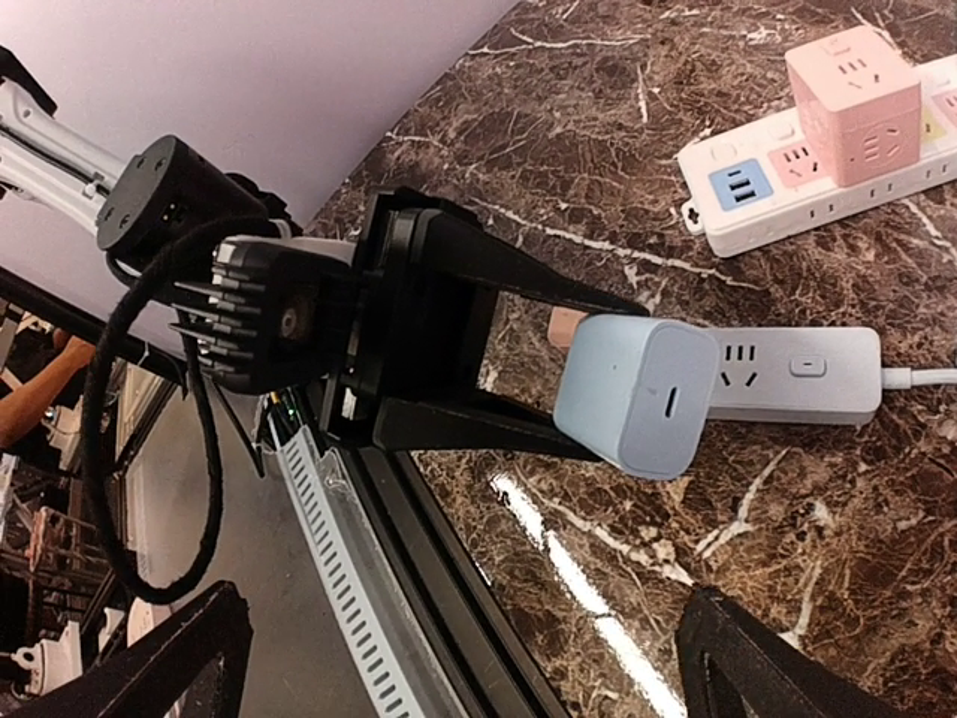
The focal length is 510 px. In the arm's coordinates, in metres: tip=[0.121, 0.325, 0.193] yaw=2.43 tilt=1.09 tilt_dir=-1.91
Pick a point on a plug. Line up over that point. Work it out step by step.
Plug: at (788, 374)
Spot straight below the gripper: (676, 610)
Offset right in the image ≈ 0.080 m
Offset up in the image ≈ 0.098 m
Image right, in the arm's axes = (cos(yaw), sin(yaw)) = (cos(2.43), sin(2.43)) = (-0.757, 0.653)
Image up, in the arm's axes = (-sin(yaw), cos(yaw)) = (-0.653, -0.757)
Move = offset right · image right + offset up · image up = 0.080 · (-0.757, 0.653) + 0.098 · (-0.653, -0.757) = (-0.125, -0.022) m
Target = tip + move = (0.121, 0.325) + (-0.125, -0.022) = (-0.004, 0.303) m
Length of the move = √((-0.125)² + (-0.022)²) = 0.127 m
Already lined up (within 0.02 m)? 0.127 ≥ 0.02, so no
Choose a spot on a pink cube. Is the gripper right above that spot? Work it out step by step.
Pink cube: at (856, 89)
Spot straight below the gripper: (676, 610)
Offset right in the image ≈ 0.169 m
Offset up in the image ≈ 0.201 m
Image right, in the arm's axes = (cos(yaw), sin(yaw)) = (cos(2.43), sin(2.43)) = (-0.757, 0.653)
Image up, in the arm's axes = (-sin(yaw), cos(yaw)) = (-0.653, -0.757)
Move = offset right · image right + offset up · image up = 0.169 · (-0.757, 0.653) + 0.201 · (-0.653, -0.757) = (-0.259, -0.042) m
Target = tip + move = (0.121, 0.325) + (-0.259, -0.042) = (-0.138, 0.283) m
Length of the move = √((-0.259)² + (-0.042)²) = 0.262 m
Lined up (within 0.02 m)? 0.262 ≥ 0.02, so no
